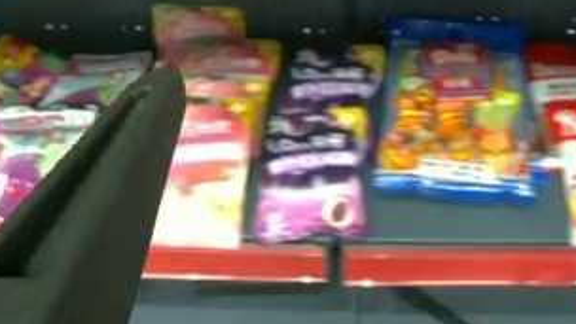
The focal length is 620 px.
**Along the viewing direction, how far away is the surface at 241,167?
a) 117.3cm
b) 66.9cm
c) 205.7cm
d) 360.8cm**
b)

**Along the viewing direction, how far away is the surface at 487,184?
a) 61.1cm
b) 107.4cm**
a)

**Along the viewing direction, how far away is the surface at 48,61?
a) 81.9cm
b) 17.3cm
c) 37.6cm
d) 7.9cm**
a)

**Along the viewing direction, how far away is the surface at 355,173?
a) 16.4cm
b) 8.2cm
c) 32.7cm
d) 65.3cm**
d)

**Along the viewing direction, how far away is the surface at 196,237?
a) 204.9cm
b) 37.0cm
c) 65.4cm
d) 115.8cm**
c)

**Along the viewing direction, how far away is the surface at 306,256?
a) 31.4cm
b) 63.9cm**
b)

